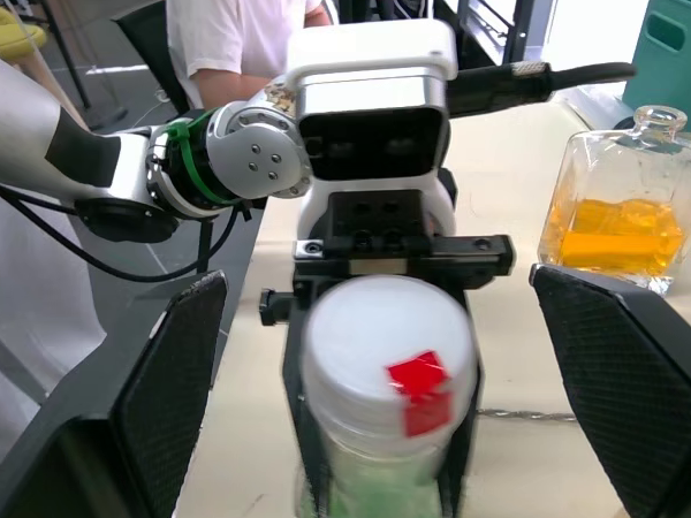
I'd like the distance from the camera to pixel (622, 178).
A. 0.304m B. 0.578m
A. 0.304m
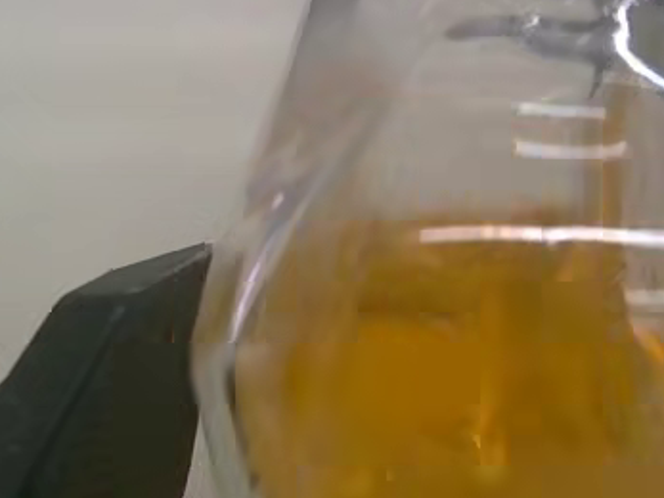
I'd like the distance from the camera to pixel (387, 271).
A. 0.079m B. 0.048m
A. 0.079m
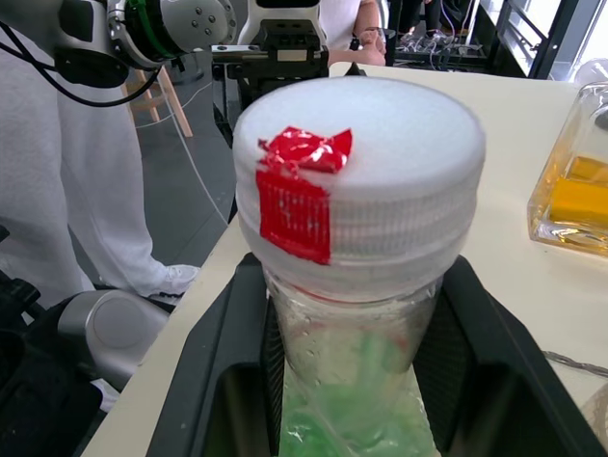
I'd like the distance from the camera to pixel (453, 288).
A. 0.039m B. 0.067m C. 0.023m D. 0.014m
B. 0.067m
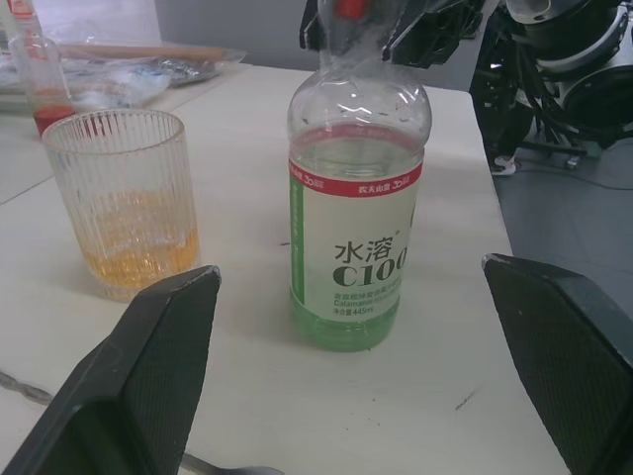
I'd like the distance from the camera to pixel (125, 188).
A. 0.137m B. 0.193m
B. 0.193m
